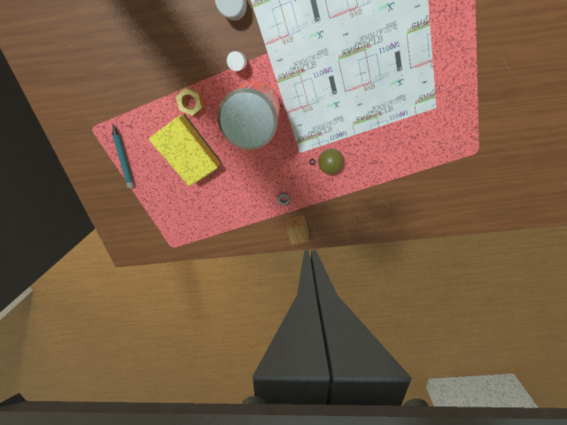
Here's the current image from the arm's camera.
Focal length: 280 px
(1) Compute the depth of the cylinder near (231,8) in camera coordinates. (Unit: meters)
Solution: 0.330 m
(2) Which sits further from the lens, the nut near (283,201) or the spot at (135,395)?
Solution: The spot at (135,395)
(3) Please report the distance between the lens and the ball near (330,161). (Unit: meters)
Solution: 0.409 m
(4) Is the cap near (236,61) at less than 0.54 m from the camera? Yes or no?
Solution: Yes
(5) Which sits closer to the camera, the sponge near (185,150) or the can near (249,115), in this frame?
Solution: The can
